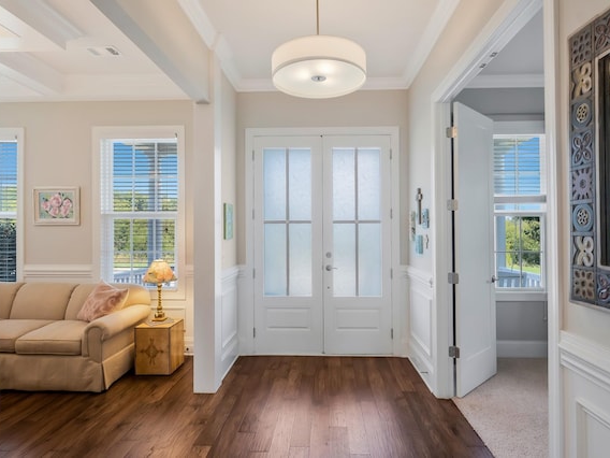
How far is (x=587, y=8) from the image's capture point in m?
1.34

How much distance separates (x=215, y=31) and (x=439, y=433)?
11.5 feet

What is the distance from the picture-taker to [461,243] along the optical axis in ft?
10.2

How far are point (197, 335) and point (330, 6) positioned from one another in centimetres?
284

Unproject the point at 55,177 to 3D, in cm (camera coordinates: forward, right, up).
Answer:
(432, -282, 58)

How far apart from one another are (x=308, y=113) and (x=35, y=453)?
3.67 m

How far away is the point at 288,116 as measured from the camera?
166 inches

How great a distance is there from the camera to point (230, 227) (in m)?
3.89

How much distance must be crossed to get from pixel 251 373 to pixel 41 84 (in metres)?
3.63

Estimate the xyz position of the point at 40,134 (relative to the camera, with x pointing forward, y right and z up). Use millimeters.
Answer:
(4325, -2988, 1060)

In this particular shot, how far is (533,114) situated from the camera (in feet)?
12.9

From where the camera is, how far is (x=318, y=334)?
13.8 ft

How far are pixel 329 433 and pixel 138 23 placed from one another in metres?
2.75

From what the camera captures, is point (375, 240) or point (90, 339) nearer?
point (90, 339)

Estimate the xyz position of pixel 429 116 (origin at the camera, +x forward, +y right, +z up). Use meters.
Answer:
(3.32, 1.09, 0.99)

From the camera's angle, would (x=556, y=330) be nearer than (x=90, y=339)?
Yes

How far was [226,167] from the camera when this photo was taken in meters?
3.79

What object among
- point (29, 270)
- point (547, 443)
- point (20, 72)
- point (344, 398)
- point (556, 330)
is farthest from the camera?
point (29, 270)

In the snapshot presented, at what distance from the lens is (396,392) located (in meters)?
3.21

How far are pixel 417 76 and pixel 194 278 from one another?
2.87 m

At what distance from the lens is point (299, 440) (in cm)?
251

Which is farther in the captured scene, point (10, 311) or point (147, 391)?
point (10, 311)

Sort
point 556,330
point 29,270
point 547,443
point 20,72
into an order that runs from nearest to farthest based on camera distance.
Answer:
1. point 556,330
2. point 547,443
3. point 20,72
4. point 29,270
